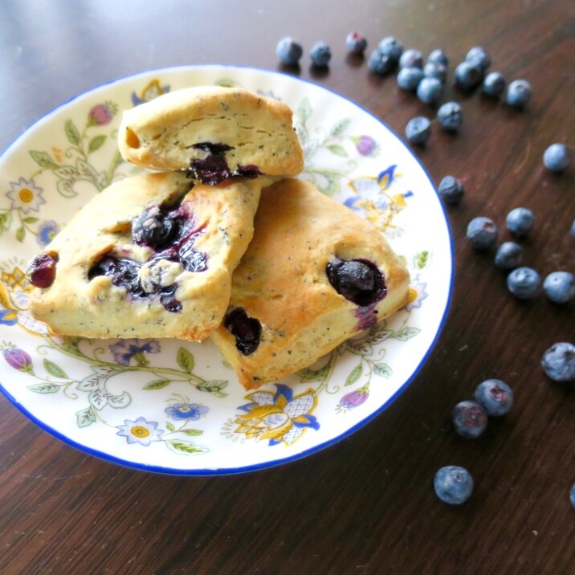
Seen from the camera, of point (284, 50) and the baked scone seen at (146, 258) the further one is point (284, 50).
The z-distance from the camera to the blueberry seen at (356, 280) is 0.291 meters.
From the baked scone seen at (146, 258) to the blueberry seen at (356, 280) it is 0.067 meters.
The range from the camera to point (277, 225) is 0.302 meters.
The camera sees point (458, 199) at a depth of 0.351 meters.
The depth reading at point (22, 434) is 0.302 meters.
